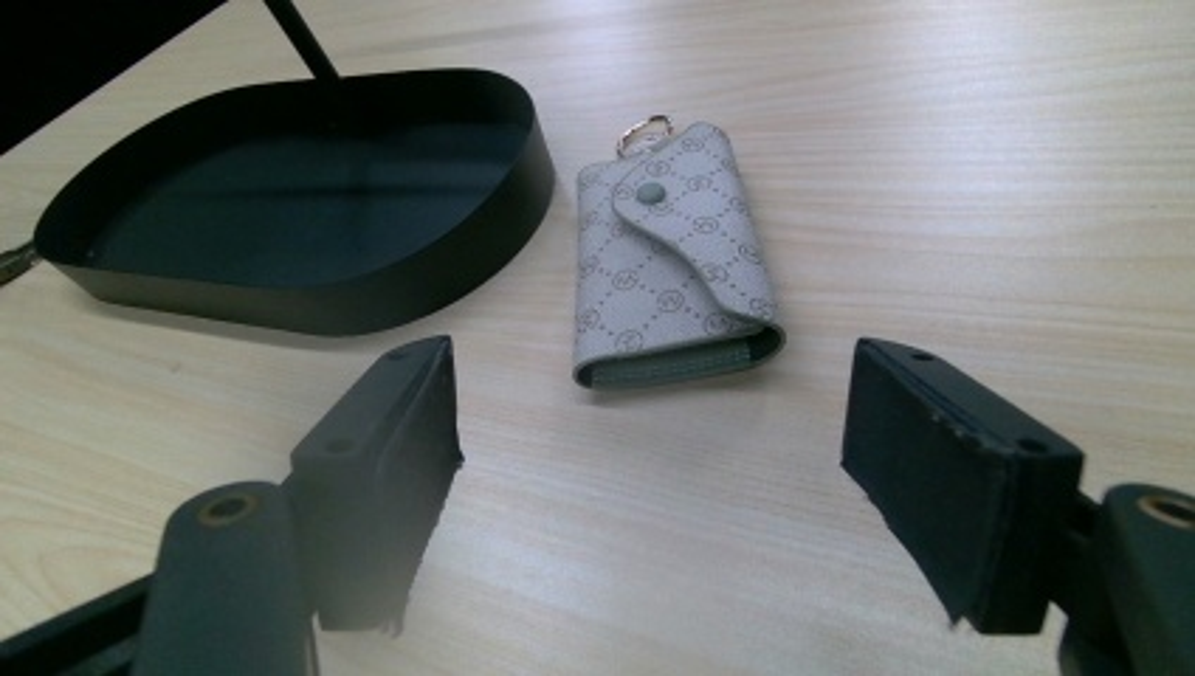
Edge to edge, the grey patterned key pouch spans 62 millimeters.
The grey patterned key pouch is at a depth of 193 millimeters.
